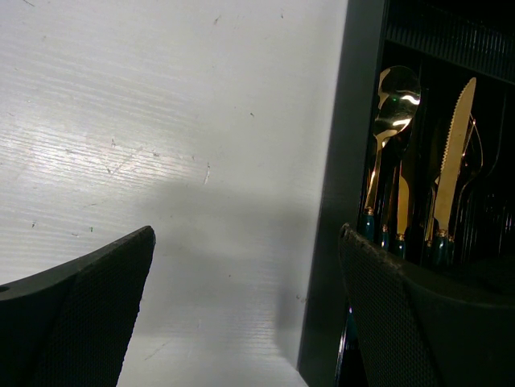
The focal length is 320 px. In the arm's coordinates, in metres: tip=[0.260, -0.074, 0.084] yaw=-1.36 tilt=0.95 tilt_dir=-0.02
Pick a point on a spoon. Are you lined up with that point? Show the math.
Spoon: at (399, 85)
Going straight down, the gripper lands at: (215, 223)
Gap right in the image ≈ 0.109 m
Gap up in the image ≈ 0.092 m
Image right, in the arm's axes = (cos(yaw), sin(yaw)) = (cos(-1.36), sin(-1.36)) = (0.209, -0.978)
Image up, in the arm's axes = (-sin(yaw), cos(yaw)) = (0.978, 0.209)
Move = gap right × image right + gap up × image up = 0.109 × (0.209, -0.978) + 0.092 × (0.978, 0.209) = (0.113, -0.087) m
Goal = tip + move = (0.260, -0.074) + (0.113, -0.087) = (0.373, -0.161) m
Distance to move = √(0.113² + (-0.087)²) = 0.143 m
Lined up (within 0.02 m)? 0.143 ≥ 0.02, so no
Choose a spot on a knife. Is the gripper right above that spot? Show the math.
Knife: at (449, 185)
Going straight down, the gripper lands at: (215, 223)
Gap right in the image ≈ 0.179 m
Gap up in the image ≈ 0.030 m
Image right, in the arm's axes = (cos(yaw), sin(yaw)) = (cos(-1.36), sin(-1.36)) = (0.209, -0.978)
Image up, in the arm's axes = (-sin(yaw), cos(yaw)) = (0.978, 0.209)
Move = gap right × image right + gap up × image up = 0.179 × (0.209, -0.978) + 0.030 × (0.978, 0.209) = (0.067, -0.169) m
Goal = tip + move = (0.260, -0.074) + (0.067, -0.169) = (0.327, -0.243) m
Distance to move = √(0.067² + (-0.169)²) = 0.182 m
Lined up (within 0.02 m)? 0.182 ≥ 0.02, so no
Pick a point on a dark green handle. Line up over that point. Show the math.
Dark green handle: at (368, 229)
Going straight down, the gripper lands at: (215, 223)
Gap right in the image ≈ 0.102 m
Gap up in the image ≈ -0.003 m
Image right, in the arm's axes = (cos(yaw), sin(yaw)) = (cos(-1.36), sin(-1.36)) = (0.209, -0.978)
Image up, in the arm's axes = (-sin(yaw), cos(yaw)) = (0.978, 0.209)
Move = gap right × image right + gap up × image up = 0.102 × (0.209, -0.978) + (-0.003) × (0.978, 0.209) = (0.018, -0.100) m
Goal = tip + move = (0.260, -0.074) + (0.018, -0.100) = (0.278, -0.174) m
Distance to move = √(0.018² + (-0.100)²) = 0.102 m
Already lined up (within 0.02 m)? 0.102 ≥ 0.02, so no
